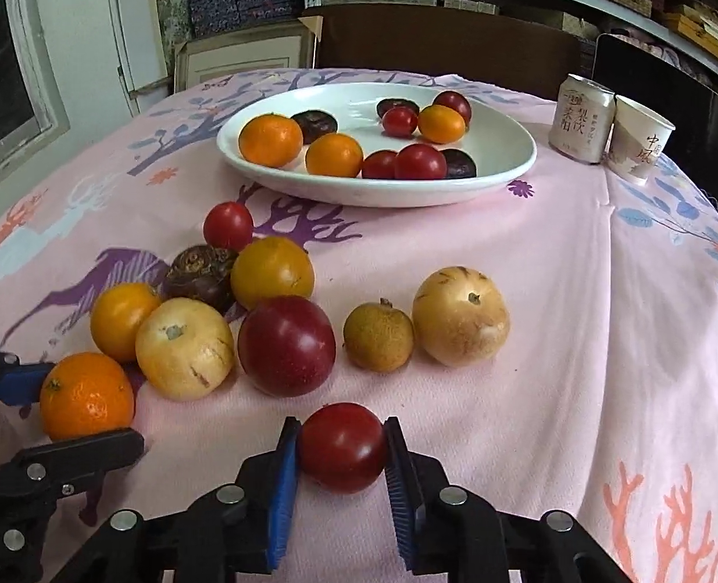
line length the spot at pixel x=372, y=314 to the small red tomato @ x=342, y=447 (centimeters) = 5.5
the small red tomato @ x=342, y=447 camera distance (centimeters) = 9.9
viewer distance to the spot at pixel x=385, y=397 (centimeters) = 13.6
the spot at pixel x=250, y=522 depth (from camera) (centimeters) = 6.6
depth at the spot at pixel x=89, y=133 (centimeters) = 97.2
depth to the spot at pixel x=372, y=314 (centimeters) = 13.8
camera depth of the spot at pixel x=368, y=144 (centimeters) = 29.1
